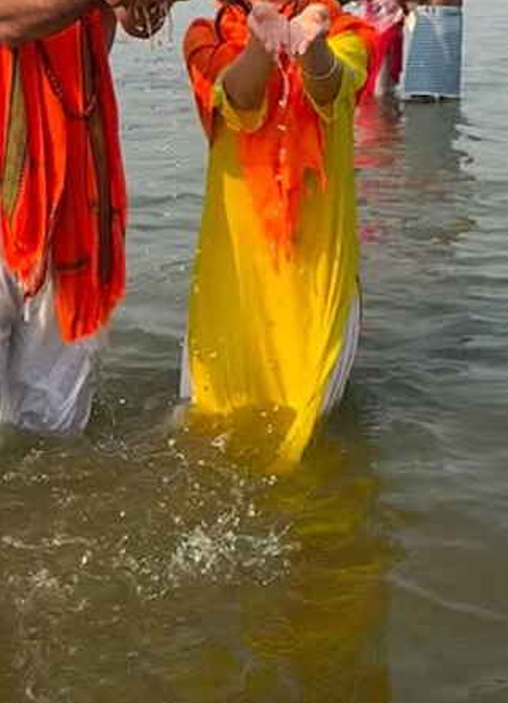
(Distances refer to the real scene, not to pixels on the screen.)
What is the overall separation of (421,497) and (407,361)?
1256 mm

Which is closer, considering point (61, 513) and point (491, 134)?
point (61, 513)

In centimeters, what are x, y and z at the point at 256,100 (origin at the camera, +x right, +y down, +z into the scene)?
(1, -64, 326)

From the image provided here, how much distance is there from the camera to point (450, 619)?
280cm

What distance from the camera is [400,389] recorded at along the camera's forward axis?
4.32 meters

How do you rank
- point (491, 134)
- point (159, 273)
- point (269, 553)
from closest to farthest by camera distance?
point (269, 553), point (159, 273), point (491, 134)

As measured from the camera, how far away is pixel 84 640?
2702mm

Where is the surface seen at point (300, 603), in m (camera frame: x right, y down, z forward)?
(0.10, 0.54, 2.85)

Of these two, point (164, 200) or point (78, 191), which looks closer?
point (78, 191)

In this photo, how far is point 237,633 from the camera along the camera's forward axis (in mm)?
2721

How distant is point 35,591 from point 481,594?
98 centimetres

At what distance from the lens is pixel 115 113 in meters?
3.33

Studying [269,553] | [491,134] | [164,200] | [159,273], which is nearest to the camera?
[269,553]

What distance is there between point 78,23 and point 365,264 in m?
3.10

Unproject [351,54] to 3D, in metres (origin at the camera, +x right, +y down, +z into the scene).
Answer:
(0.25, -0.77, 3.30)

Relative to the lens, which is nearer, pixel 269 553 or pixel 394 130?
pixel 269 553

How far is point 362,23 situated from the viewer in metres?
3.41

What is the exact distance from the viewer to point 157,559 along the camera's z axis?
3.04 metres

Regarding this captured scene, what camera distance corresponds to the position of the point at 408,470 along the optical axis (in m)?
3.60

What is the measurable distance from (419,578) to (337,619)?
0.28 meters

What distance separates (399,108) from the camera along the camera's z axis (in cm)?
1175

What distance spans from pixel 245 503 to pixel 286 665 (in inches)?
29.4

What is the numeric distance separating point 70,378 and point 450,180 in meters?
5.00
